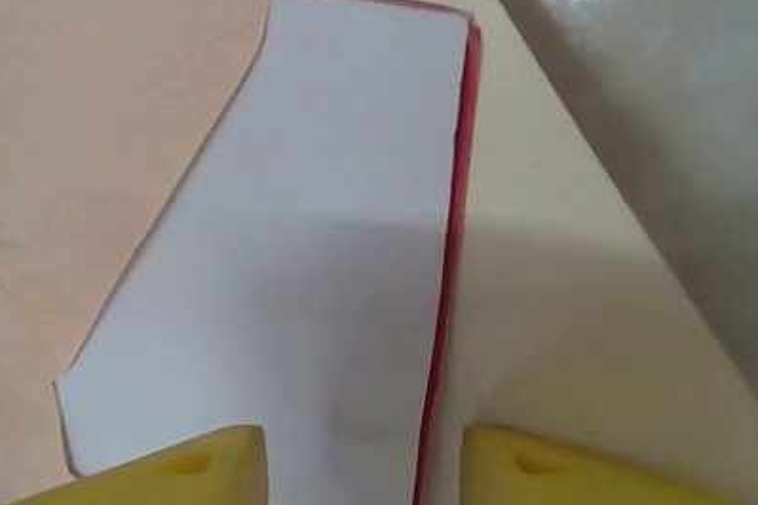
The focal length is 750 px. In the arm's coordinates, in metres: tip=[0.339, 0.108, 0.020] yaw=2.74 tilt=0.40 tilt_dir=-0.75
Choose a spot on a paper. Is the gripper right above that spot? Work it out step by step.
Paper: pixel (276, 306)
Where the gripper would land: (392, 414)
Offset right in the picture ~ -0.018 m
Offset up in the picture ~ 0.014 m
Picture right, in the arm's axes = (cos(yaw), sin(yaw)) = (cos(2.74), sin(2.74)) = (-0.920, 0.391)
Picture up, in the arm's axes = (-sin(yaw), cos(yaw)) = (-0.391, -0.920)
Move = offset right * picture right + offset up * picture up = -0.018 * (-0.920, 0.391) + 0.014 * (-0.391, -0.920) = (0.011, -0.020) m
New position = tip + move = (0.339, 0.108) + (0.011, -0.020) = (0.350, 0.088) m
Length of the move = sqrt(0.011**2 + (-0.020)**2) = 0.023 m
Lined up (within 0.02 m)? 0.023 >= 0.02, so no
